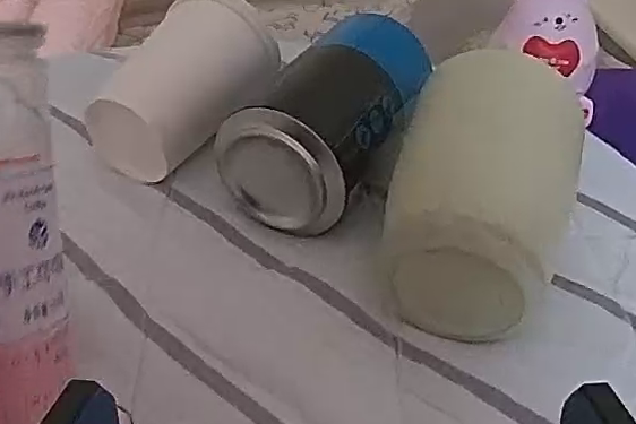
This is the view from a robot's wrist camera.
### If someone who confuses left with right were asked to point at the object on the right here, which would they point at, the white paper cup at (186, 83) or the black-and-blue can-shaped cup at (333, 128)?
The white paper cup

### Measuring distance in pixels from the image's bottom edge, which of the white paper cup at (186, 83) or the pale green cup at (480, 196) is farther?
The white paper cup

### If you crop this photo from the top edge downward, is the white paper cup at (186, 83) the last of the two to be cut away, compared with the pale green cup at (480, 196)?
No

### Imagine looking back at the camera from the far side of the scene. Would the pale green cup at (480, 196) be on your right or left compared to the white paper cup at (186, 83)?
Left

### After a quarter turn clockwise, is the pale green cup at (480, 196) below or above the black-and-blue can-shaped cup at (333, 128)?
Below

